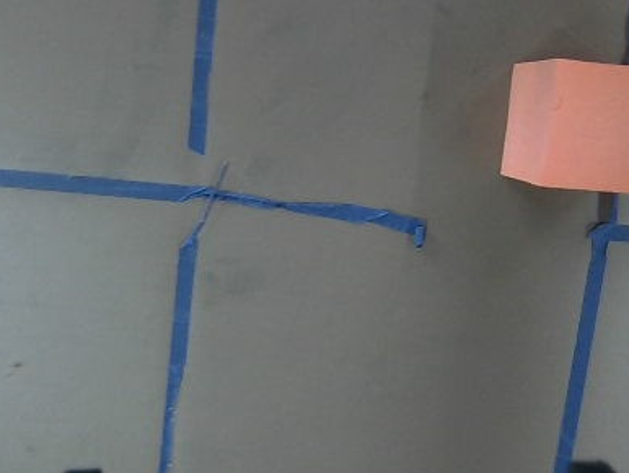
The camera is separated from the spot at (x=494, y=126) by 43.4 cm.
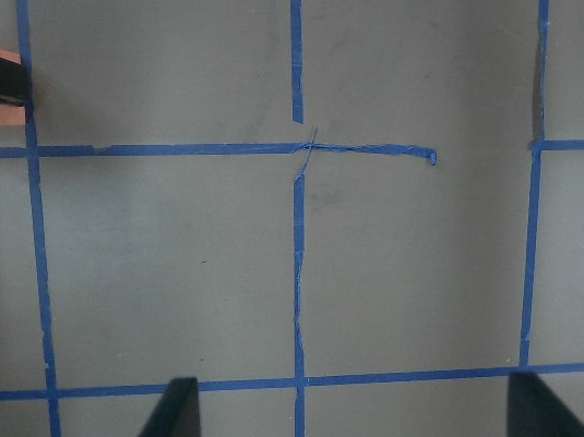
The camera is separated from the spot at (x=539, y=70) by 48.1 cm.
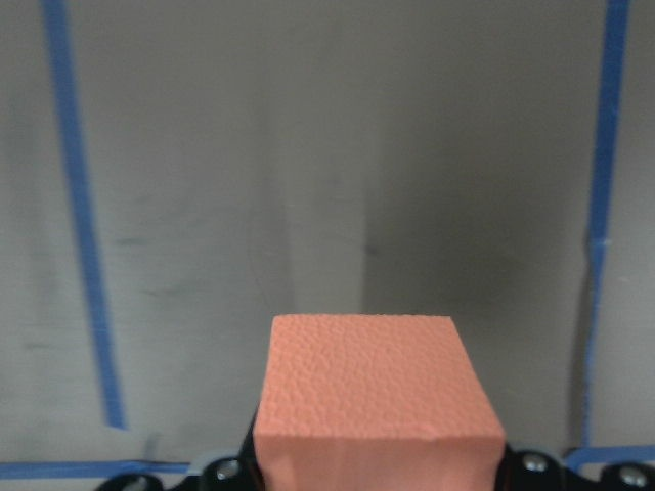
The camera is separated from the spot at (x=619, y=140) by 21.4 cm.
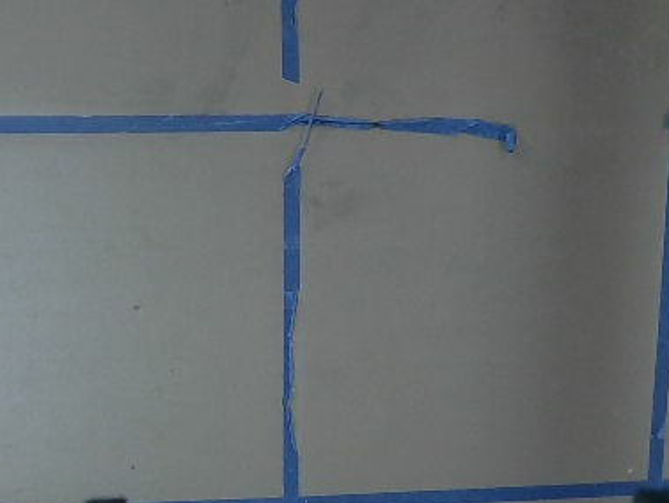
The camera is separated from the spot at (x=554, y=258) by 51.4 cm.
